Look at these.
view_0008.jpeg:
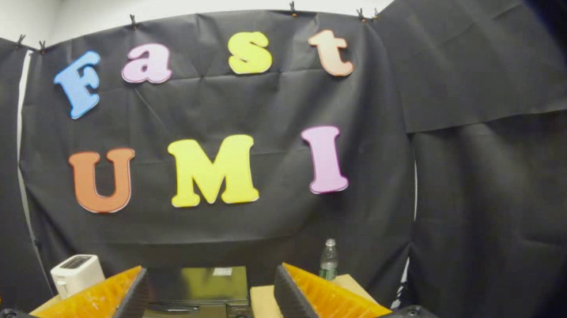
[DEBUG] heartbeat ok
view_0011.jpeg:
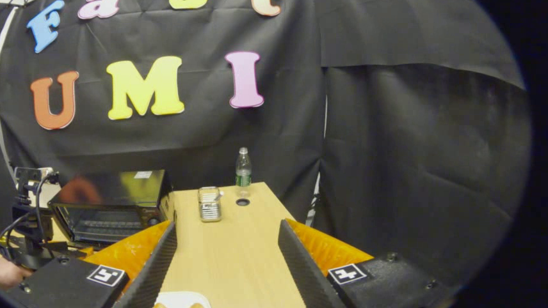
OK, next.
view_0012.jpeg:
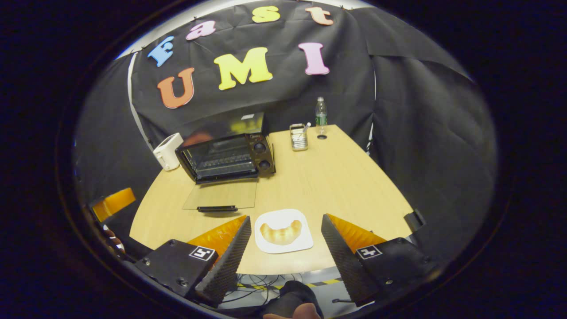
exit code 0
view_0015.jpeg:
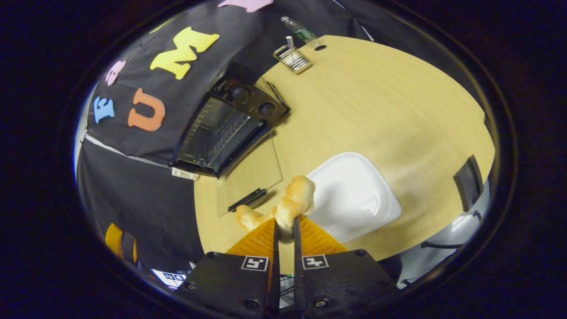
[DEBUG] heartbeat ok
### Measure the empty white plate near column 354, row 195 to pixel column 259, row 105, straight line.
276 millimeters

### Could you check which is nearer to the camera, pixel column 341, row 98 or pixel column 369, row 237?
pixel column 369, row 237

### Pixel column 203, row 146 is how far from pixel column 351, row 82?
482 millimeters

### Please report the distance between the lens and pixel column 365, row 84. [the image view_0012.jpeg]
745 millimeters

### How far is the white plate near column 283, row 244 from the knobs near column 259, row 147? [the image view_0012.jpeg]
337 millimeters

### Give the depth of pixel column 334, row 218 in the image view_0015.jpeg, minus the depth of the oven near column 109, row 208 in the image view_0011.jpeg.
-144 millimeters

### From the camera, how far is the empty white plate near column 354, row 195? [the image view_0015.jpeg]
197 millimeters

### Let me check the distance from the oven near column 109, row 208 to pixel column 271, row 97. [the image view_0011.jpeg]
890 millimeters

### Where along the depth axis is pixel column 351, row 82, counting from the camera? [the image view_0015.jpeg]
246 millimeters

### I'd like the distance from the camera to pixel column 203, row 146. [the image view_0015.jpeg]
419 millimeters

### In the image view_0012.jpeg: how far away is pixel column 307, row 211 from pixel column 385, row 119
926 millimeters

